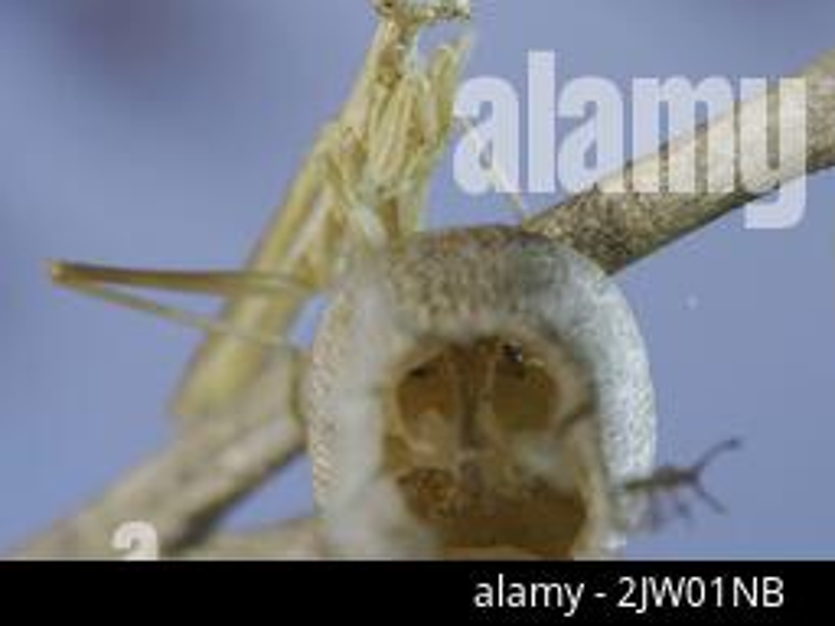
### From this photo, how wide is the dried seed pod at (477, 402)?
1.2 centimetres

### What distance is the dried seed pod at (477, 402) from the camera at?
10.4 centimetres

